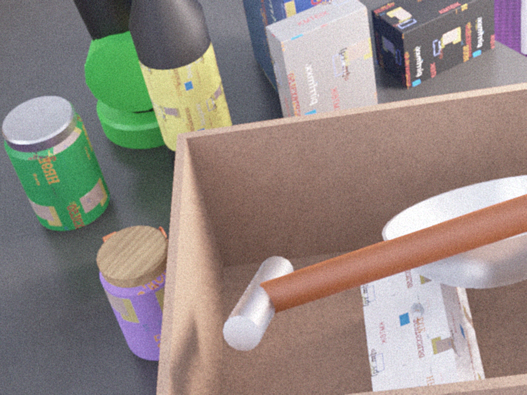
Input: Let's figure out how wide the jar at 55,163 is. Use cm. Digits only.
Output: 8.0
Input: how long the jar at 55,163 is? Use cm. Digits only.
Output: 14.2
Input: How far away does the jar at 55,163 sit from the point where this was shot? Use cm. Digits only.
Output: 96.7
